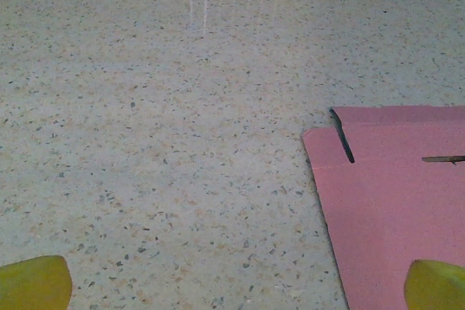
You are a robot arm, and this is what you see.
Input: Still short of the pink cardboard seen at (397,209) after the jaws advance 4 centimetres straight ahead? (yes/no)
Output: Yes.
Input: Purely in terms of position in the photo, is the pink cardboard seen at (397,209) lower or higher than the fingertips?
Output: The pink cardboard seen at (397,209) is higher in the photo.
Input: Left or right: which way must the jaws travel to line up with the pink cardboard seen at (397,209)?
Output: I'd say right.
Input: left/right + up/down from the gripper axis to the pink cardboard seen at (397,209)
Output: Move 9.5 centimetres right and 4.7 centimetres down.
